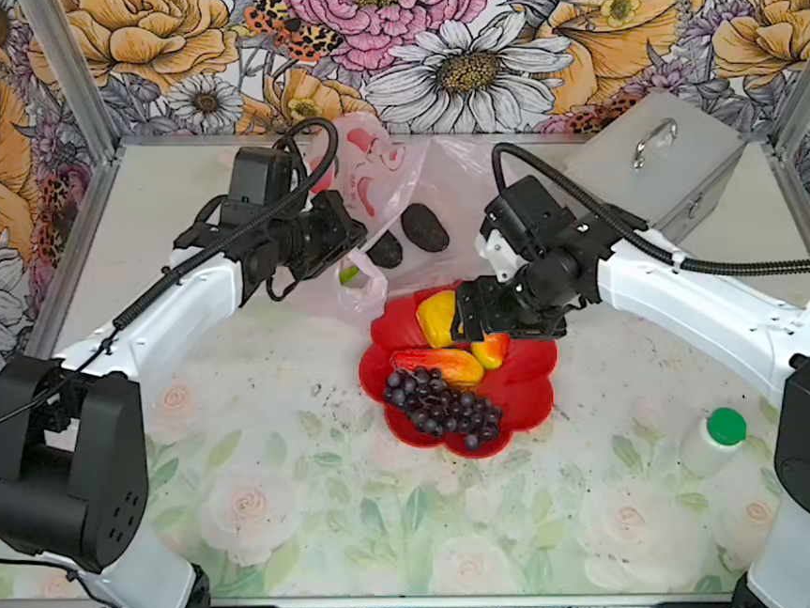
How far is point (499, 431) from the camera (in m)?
0.86
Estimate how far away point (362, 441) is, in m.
0.90
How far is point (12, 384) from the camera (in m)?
0.47
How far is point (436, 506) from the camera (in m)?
0.85
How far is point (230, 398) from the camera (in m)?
0.94
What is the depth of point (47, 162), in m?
1.10
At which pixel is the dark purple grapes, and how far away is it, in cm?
(433, 405), 87.3 cm
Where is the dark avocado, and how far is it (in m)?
(419, 222), 1.085 m
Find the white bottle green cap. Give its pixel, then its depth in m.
(707, 451), 0.819 m
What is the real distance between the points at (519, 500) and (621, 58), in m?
0.70
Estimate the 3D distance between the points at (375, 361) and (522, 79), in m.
0.55
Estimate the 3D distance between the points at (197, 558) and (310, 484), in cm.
14.6
